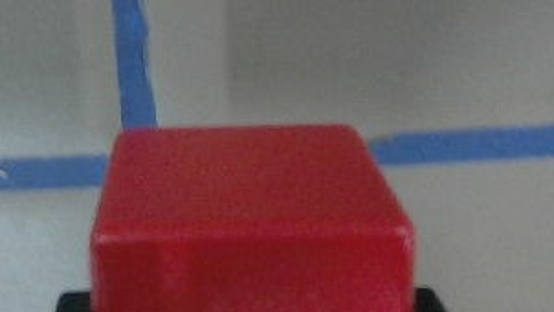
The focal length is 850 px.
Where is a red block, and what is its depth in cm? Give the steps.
Position in the image: (254, 248)
Opposite edges: (94, 298), (411, 298)
Apparent size = 411 - 94 = 317 px
True size ~ 5.0 cm
Distance = focal length * true size / apparent size = 850 * 5.0 / 317 = 13.4 cm
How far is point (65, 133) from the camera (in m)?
0.240
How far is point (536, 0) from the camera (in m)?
0.227
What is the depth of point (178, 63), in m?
0.234
